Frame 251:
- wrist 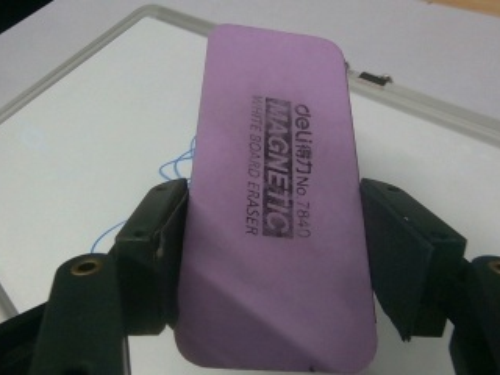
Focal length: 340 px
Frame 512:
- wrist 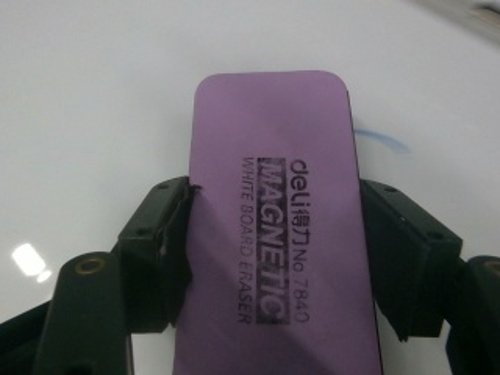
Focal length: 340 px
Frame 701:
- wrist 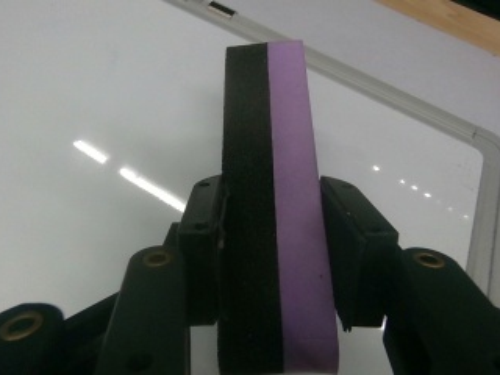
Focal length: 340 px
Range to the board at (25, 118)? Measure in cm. About 16.2 cm from the camera.
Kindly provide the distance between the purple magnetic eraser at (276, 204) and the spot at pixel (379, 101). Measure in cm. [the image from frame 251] They're about 16.2 cm apart.
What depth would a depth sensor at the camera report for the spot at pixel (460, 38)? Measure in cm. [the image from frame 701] Somewhere near 29.8 cm.
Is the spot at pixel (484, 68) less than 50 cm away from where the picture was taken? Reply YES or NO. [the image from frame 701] YES
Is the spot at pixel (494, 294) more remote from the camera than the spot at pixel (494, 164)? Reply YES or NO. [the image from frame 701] NO
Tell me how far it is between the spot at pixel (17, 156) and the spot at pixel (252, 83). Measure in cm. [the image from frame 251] About 23.9 cm, straight-line.
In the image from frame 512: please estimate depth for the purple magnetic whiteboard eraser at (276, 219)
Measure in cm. 8.4 cm.
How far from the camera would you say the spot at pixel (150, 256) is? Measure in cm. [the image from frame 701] Somewhere near 7.0 cm.
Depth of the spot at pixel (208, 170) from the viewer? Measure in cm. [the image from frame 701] That's 16.4 cm.
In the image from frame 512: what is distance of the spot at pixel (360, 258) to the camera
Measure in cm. Roughly 8.0 cm.
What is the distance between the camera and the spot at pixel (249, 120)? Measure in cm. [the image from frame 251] About 9.3 cm from the camera.
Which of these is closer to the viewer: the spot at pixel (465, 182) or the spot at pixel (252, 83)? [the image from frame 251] The nearer one is the spot at pixel (252, 83).
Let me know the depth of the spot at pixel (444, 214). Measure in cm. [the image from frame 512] That's 12.3 cm.
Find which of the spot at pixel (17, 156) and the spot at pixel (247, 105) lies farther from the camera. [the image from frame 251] The farther one is the spot at pixel (17, 156).
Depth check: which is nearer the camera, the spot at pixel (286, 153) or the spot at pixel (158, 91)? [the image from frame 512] Going with the spot at pixel (286, 153).
